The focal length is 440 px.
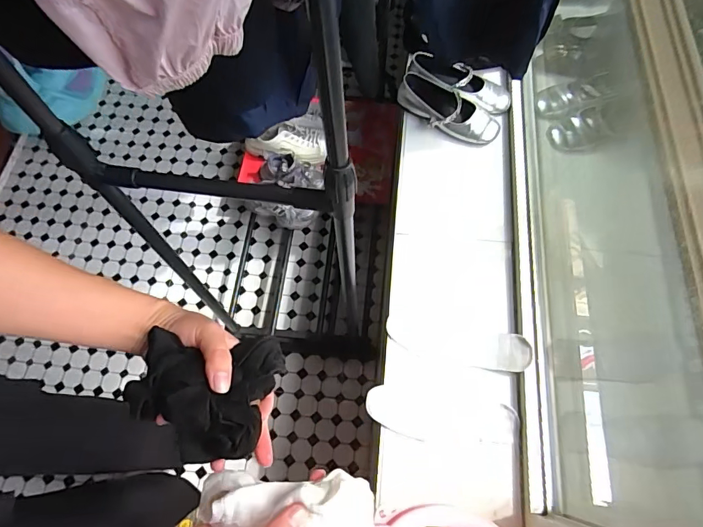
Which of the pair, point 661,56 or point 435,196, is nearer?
point 435,196

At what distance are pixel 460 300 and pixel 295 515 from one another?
0.566 meters

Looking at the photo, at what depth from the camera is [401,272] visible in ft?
2.724

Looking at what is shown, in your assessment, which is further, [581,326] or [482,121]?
[482,121]

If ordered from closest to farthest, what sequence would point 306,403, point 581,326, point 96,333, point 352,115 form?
point 96,333, point 581,326, point 306,403, point 352,115

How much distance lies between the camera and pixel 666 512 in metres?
0.646

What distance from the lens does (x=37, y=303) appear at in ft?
1.091

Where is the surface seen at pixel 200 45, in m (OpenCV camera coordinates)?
(-0.111, -0.159, 0.320)

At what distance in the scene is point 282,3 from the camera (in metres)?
0.454

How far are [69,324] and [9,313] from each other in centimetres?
3.9

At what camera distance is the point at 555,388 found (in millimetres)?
721

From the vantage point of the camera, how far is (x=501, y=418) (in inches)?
28.42

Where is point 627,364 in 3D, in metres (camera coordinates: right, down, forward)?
(0.473, 0.174, 0.750)

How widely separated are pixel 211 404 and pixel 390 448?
1.506 ft

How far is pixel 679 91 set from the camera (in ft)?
3.689

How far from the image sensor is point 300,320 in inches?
45.60

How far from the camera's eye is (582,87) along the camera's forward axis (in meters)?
0.932

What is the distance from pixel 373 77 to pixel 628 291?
869 mm

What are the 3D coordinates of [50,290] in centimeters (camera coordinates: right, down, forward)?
(-23.2, 2.1, 33.8)

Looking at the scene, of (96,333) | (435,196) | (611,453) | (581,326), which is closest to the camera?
(96,333)

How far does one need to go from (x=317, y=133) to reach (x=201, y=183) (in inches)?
31.35

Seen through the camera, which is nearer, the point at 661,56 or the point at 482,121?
the point at 482,121

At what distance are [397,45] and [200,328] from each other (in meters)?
1.471
